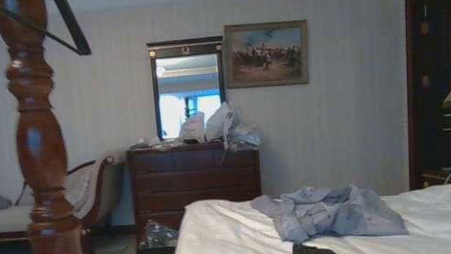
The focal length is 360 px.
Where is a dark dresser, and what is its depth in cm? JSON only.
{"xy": [184, 175], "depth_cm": 315.0}
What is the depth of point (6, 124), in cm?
364.6
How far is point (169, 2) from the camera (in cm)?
351.0
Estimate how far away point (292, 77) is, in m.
3.55
